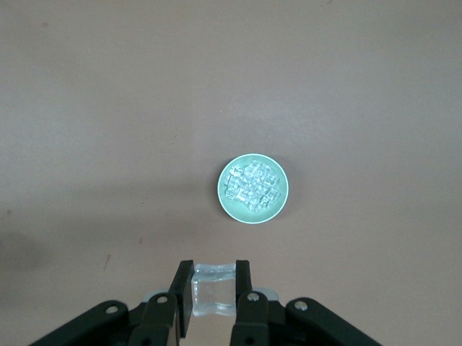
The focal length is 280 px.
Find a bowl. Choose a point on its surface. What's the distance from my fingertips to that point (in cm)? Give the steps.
Where the fingertips would meet: at (214, 275), depth ≈ 16.4 cm
Bowl: at (225, 207), depth ≈ 53.7 cm
Ahead = object depth - fingertip depth = 53.7 - 16.4 = 37.3 cm
Right of the fingertips ≈ -0.3 cm
Down from the fingertips ≈ 0.5 cm
Distance = sqrt(ahead^2 + right^2 + down^2) = sqrt(37.3^2 + (-0.3)^2 + 0.5^2) = 37.3 cm
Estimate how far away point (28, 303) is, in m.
0.604
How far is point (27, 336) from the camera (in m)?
0.612
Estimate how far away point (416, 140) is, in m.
0.577
